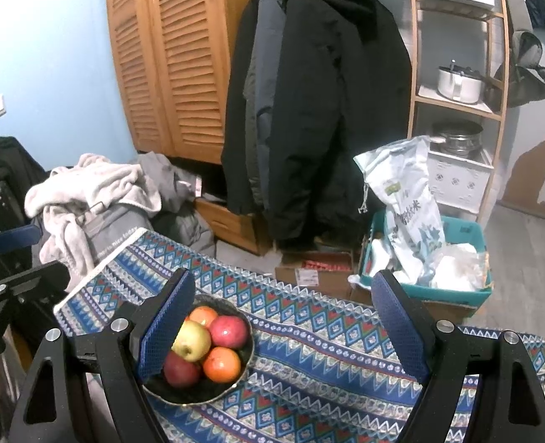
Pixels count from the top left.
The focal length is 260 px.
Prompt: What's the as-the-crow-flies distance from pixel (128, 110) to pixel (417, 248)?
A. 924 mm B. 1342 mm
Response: B.

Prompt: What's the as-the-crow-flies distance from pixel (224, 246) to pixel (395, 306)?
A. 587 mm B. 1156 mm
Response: B.

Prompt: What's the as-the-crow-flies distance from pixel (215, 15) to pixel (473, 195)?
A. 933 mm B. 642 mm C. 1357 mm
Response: A.

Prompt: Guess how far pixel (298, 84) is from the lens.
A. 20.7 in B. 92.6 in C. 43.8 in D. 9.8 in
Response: A.

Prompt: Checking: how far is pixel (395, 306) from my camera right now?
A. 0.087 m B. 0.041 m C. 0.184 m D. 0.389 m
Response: A.

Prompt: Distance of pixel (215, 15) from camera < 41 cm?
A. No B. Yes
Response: A.

